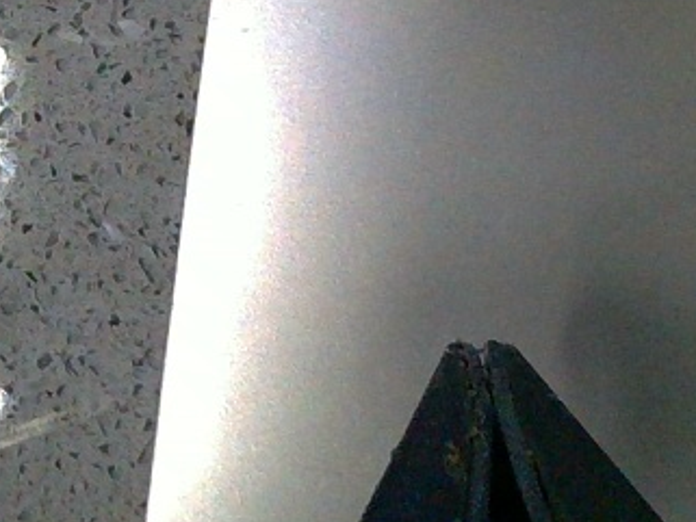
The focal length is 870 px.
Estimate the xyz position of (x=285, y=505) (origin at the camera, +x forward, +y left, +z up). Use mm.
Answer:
(151, 10, -41)

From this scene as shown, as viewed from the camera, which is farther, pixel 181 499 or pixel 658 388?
pixel 181 499

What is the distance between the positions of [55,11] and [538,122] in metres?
0.083

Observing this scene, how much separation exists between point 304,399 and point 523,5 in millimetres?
73

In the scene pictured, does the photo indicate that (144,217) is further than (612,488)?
Yes

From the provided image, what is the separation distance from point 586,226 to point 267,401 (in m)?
0.060

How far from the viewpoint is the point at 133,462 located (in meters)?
0.155

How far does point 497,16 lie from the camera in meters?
0.132

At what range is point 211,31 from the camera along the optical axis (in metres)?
0.142

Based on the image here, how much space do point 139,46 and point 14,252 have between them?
0.042 m

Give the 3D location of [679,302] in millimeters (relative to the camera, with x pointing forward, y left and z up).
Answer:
(131, -51, -6)

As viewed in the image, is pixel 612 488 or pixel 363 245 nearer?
pixel 612 488

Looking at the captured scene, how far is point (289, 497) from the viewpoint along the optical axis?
5.91 inches

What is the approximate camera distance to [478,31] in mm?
132

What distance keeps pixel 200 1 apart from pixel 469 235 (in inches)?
2.32

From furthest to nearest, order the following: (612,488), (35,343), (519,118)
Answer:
(35,343)
(519,118)
(612,488)

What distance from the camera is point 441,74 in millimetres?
134

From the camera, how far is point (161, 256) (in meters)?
0.149

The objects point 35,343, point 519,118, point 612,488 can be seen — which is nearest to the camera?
point 612,488

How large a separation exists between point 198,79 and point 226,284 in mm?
35

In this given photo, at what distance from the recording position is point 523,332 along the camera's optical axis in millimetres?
136

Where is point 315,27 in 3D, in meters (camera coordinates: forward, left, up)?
(0.138, 0.005, 0.038)

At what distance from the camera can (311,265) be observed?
14.3 centimetres
